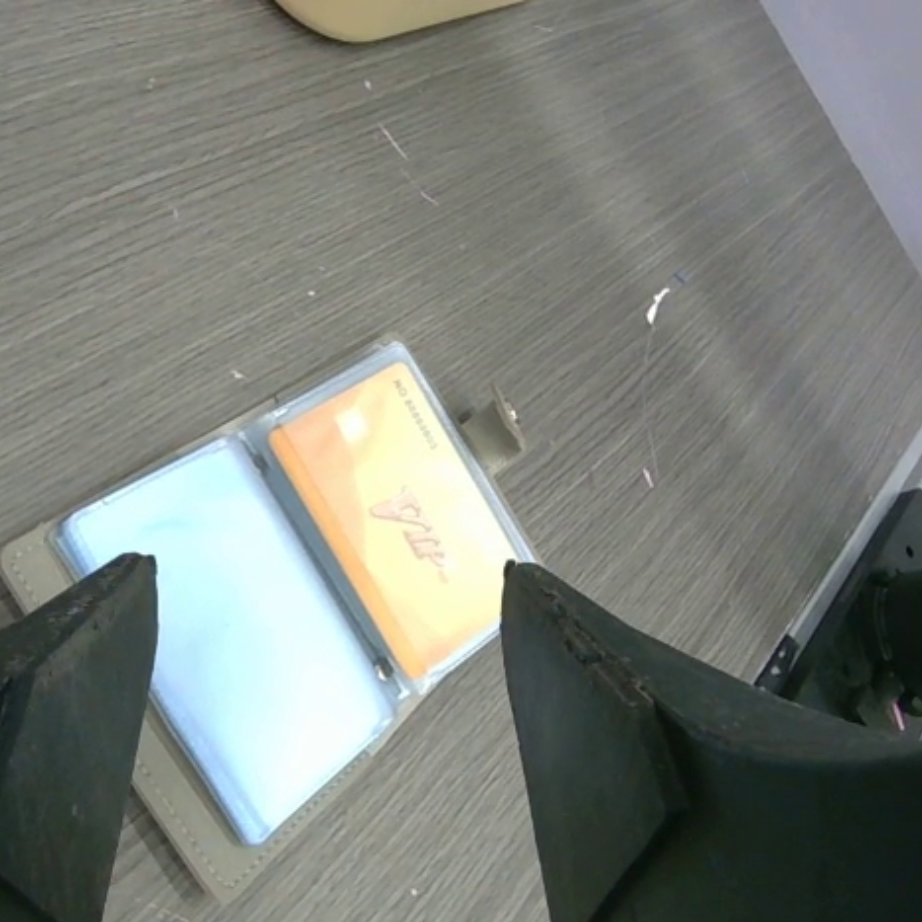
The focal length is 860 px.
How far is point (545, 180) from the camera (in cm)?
37.5
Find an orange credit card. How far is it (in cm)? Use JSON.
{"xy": [368, 455], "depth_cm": 25.8}
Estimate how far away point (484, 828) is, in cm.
26.5
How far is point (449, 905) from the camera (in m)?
0.251
